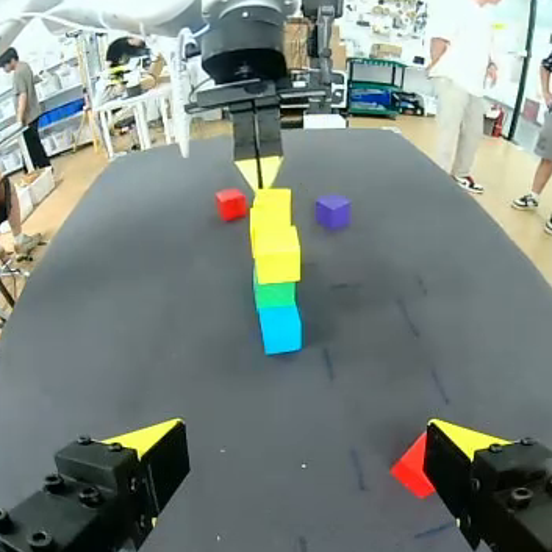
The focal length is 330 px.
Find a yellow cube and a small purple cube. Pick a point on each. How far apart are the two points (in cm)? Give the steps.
Yellow cube: at (279, 249), depth: about 21.8 cm
Small purple cube: at (330, 207), depth: about 37.6 cm
Difference across the image: about 9.0 cm
Depth difference = 37.6 - 21.8 = 15.8 cm
Distance = sqrt(difference across the image^2 + depth difference^2) = sqrt(9.0^2 + 15.8^2) = 18.2 cm
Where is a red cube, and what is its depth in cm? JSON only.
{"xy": [233, 207], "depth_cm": 39.7}
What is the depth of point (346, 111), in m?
3.23
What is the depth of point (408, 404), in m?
0.24
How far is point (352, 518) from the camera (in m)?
0.18
